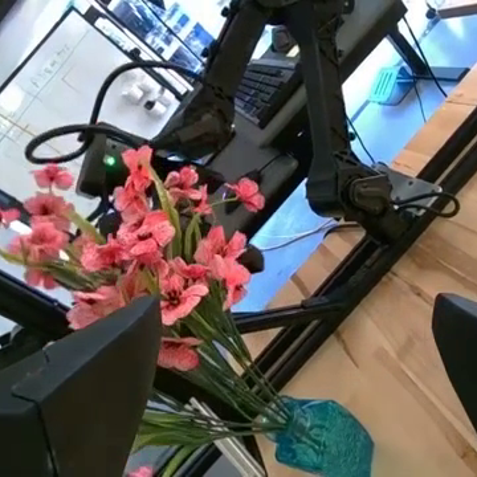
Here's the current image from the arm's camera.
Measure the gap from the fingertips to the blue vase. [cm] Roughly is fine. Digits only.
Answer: 36
